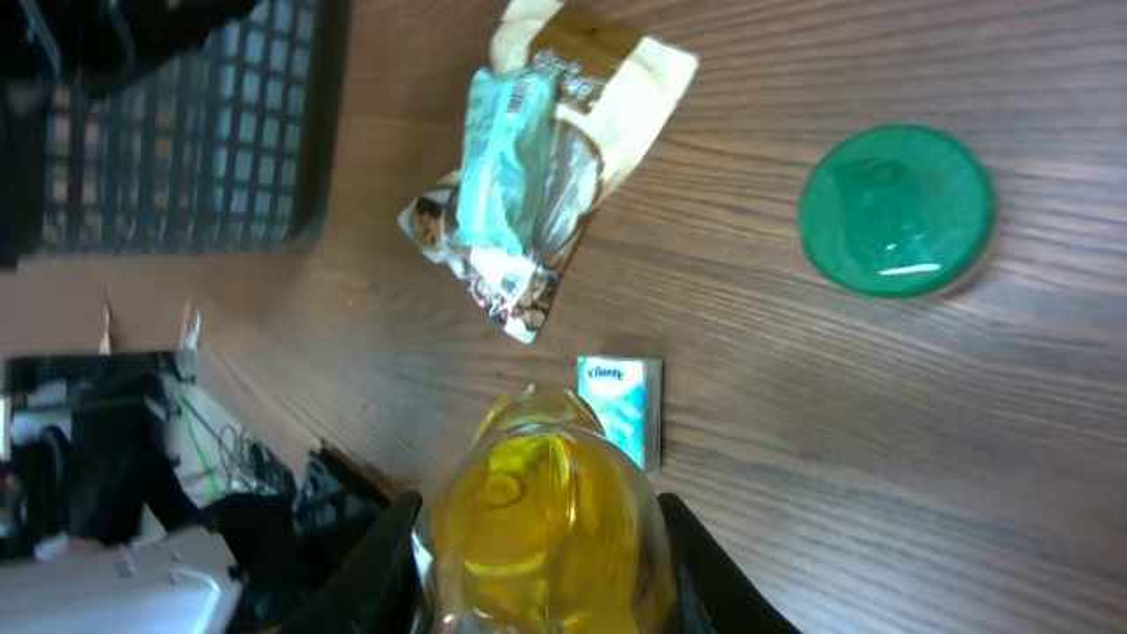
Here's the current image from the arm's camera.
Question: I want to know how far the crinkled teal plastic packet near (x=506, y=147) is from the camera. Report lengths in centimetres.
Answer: 36.9 centimetres

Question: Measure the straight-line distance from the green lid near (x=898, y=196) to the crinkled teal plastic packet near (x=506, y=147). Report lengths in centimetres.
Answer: 23.4 centimetres

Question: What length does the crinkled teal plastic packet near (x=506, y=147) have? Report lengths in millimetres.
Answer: 119 millimetres

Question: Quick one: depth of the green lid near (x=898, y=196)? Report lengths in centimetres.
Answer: 21.1 centimetres

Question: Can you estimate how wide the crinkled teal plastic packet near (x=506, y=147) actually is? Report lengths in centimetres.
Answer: 5.8 centimetres

